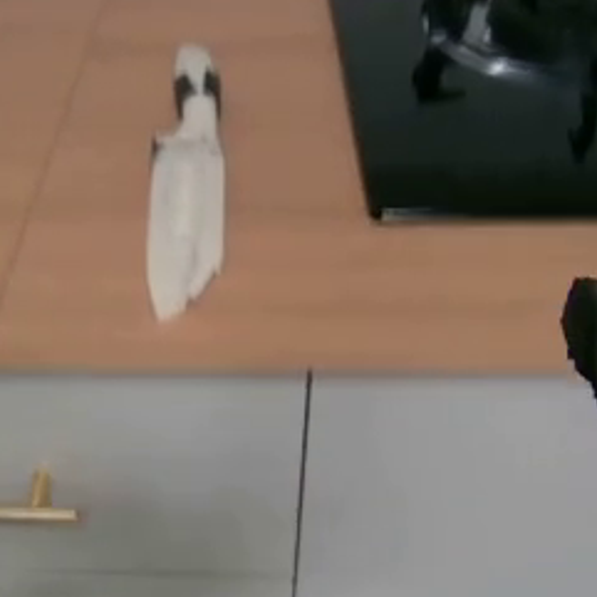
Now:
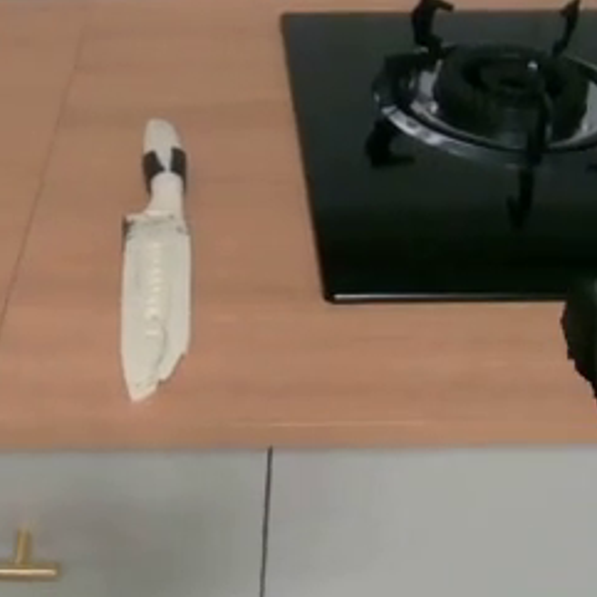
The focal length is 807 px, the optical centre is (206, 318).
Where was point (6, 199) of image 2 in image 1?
[28, 123]
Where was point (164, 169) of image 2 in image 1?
[197, 92]
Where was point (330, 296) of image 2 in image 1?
[376, 215]
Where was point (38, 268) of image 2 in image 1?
[60, 189]
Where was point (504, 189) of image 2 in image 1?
[565, 118]
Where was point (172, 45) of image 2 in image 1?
out of view
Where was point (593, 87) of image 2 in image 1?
out of view
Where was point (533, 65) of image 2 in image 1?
out of view
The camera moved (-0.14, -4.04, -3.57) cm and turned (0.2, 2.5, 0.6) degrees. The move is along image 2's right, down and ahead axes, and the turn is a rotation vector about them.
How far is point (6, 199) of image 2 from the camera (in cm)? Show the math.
In image 1: (28, 123)
Lens distortion: small
Without the rotation = (28, 123) rotated by (-0.2, -2.5, -0.6) degrees = (-11, 126)
Parallax in y = 126 - 199 = -73 px
Pixels from centre = 126 - 318 = -192 px
Depth = (focal length × move down - pixels from centre × move ahead) / parallax = (807 × (-4.04) - (-192) × (-3.57)) / (-73) = (-3260.28 - 685.44) / (-73) = -3945.72 / (-73) = 54.1 cm
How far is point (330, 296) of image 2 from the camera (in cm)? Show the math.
In image 1: (376, 215)
Lens distortion: small
Without the rotation = (376, 215) rotated by (-0.2, -2.5, -0.6) degrees = (338, 217)
Parallax in y = 217 - 296 = -79 px
Pixels from centre = 217 - 318 = -101 px
Depth = (focal length × move down - pixels from centre × move ahead) / parallax = (807 × (-4.04) - (-101) × (-3.57)) / (-79) = (-3260.28 - 360.57) / (-79) = -3620.85 / (-79) = 45.8 cm
